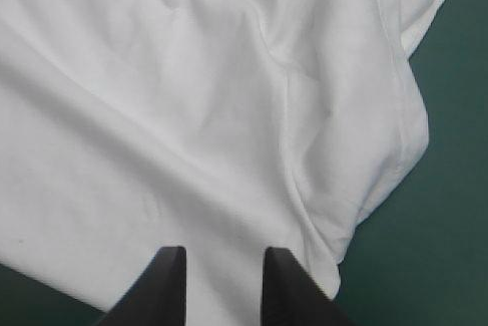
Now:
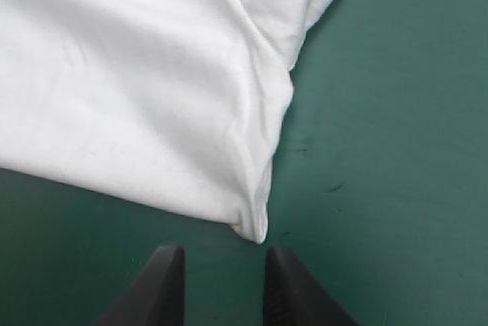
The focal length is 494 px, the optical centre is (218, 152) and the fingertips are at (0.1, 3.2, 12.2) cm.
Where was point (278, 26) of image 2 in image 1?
[332, 229]
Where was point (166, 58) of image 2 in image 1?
[231, 232]
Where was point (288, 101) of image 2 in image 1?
[334, 294]
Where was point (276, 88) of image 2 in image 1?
[325, 281]
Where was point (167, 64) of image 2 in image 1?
[231, 236]
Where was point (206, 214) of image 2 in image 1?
out of view
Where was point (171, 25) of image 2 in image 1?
[239, 204]
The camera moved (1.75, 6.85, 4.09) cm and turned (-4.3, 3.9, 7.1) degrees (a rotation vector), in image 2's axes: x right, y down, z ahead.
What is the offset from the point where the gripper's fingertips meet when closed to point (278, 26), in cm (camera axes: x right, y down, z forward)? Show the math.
Same point in image 1: (332, 229)
Lens distortion: small
Corrected for the turn = (332, 229) rotated by (4.3, -3.9, -7.1) degrees = (303, 178)
Shift in y = 178 − 26 = 152 px
Pixels from centre = 178 − 152 = 26 px
Depth = (focal length × move down − pixels from centre × move ahead) / shift = (494 × 6.85 − 26 × 4.09) / 152 = (3383.9 − 106.34) / 152 = 3277.56 / 152 = 21.6 cm
Right of the camera = (x − centre x) × depth / focal length = (278 − 218) × 21.6 / 494 = 2.6 cm
Down from the camera = (y − centre y) × depth / focal length = (26 − 152) × 21.6 / 494 = -5.5 cm
From the fingertips = (right, down, depth) − fingertips = (2.6, -5.5, 21.6) − (0.1, 3.2, 12.2) = (2.5, -8.7, 9.4) cm
If I closed now, would that point be between the fingertips? no
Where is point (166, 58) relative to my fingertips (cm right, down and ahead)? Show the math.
Same point in image 1: (231, 232)
Lens distortion: small
Corrected for the turn = (231, 232) rotated by (4.3, -3.9, -7.1) degrees = (205, 194)
Shift in y = 194 − 58 = 136 px
Pixels from centre = 194 − 152 = 42 px
Depth = (focal length × move down − pixels from centre × move ahead) / shift = (494 × 6.85 − 42 × 4.09) / 136 = (3383.9 − 171.78) / 136 = 3212.12 / 136 = 23.6 cm
Right of the camera = (x − centre x) × depth / focal length = (166 − 218) × 23.6 / 494 = -2.5 cm
Down from the camera = (y − centre y) × depth / focal length = (58 − 152) × 23.6 / 494 = -4.5 cm
From the fingertips = (right, down, depth) − fingertips = (-2.5, -4.5, 23.6) − (0.1, 3.2, 12.2) = (-2.6, -7.7, 11.4) cm
If I closed now, would that point be between the fingertips? no
